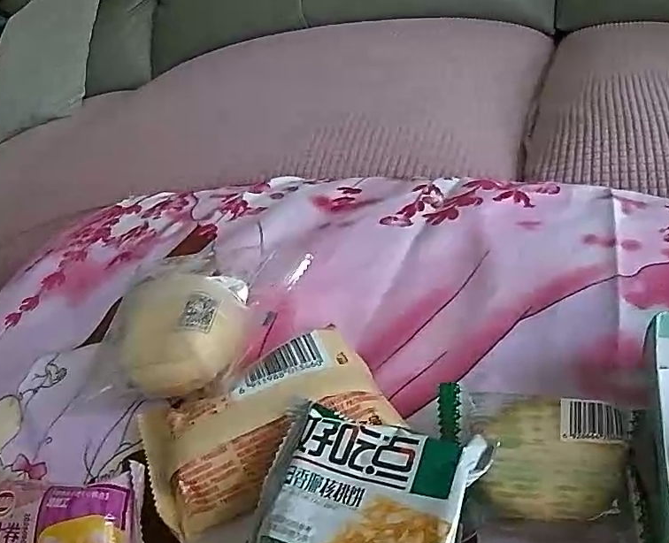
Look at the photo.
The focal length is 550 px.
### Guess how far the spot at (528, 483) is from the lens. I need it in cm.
15.2 centimetres

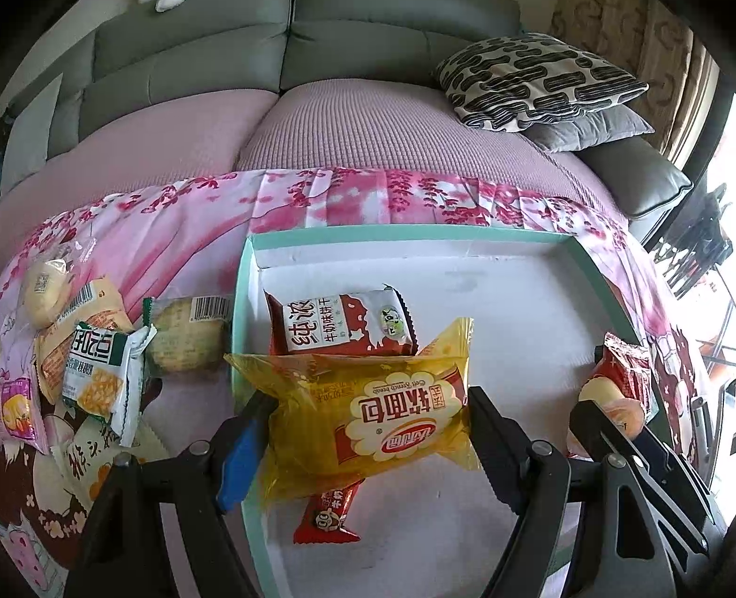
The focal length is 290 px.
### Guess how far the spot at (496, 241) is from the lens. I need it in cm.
21.8 centimetres

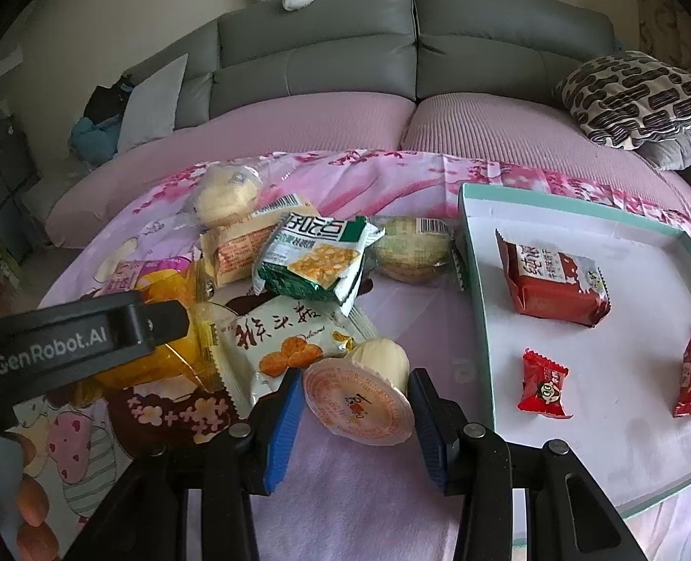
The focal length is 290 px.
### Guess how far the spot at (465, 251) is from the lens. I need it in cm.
17.4 centimetres

